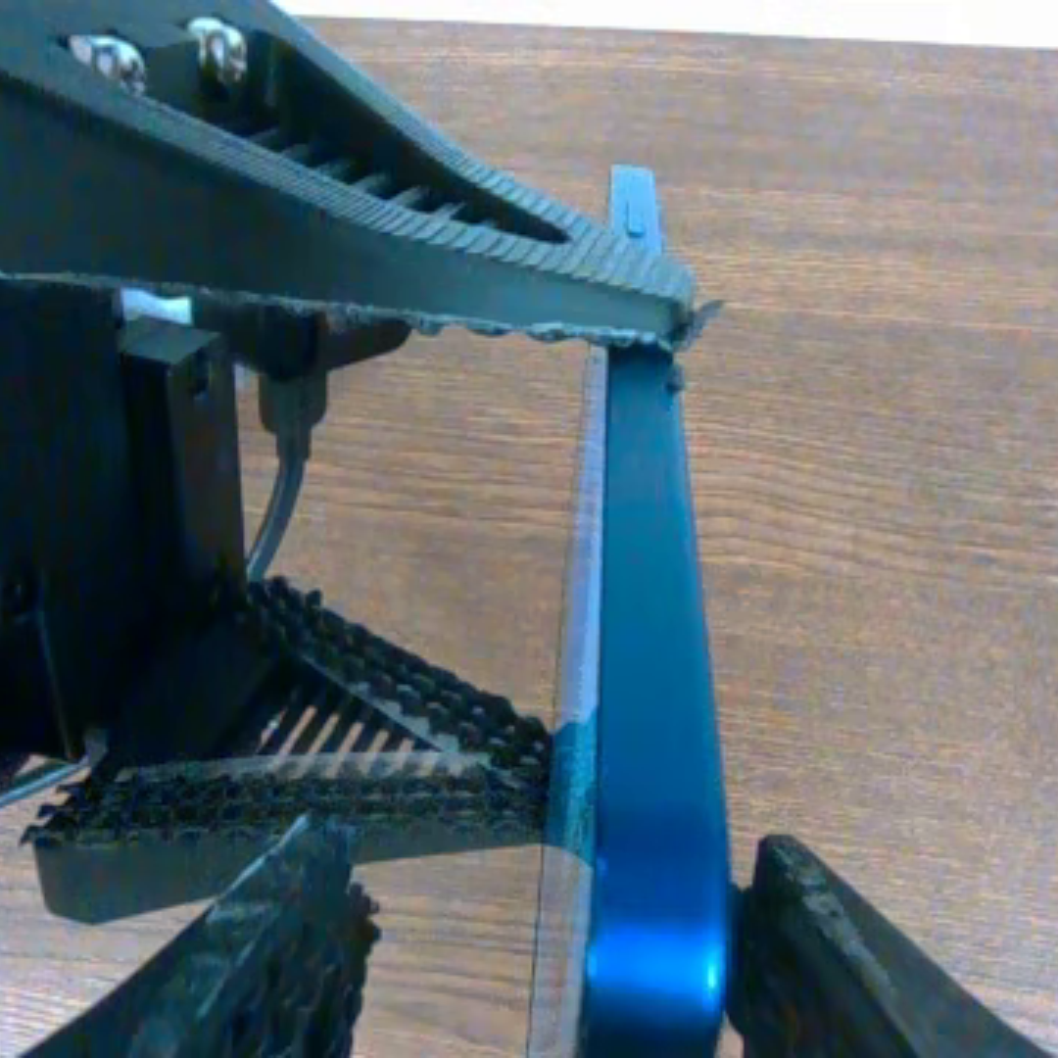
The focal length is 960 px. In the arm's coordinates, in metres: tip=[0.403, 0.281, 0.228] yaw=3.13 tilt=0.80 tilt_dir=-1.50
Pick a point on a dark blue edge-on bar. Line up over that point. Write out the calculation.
Dark blue edge-on bar: pixel (662, 847)
Where the gripper would land: (615, 891)
Error right in the picture ≈ 0.010 m
Error up in the picture ≈ 0.001 m
Picture right, in the arm's axes = (cos(yaw), sin(yaw)) = (cos(3.13), sin(3.13)) = (-1.000, 0.012)
Picture up, in the arm's axes = (-sin(yaw), cos(yaw)) = (-0.012, -1.000)
Move = error right · picture right + error up · picture up = 0.010 · (-1.000, 0.012) + 0.001 · (-0.012, -1.000) = (-0.010, -0.001) m
New position = tip + move = (0.403, 0.281) + (-0.010, -0.001) = (0.393, 0.280) m
Length of the move = √((-0.010)² + (-0.001)²) = 0.010 m
Already lined up (within 0.02 m)? 0.010 < 0.02, so yes
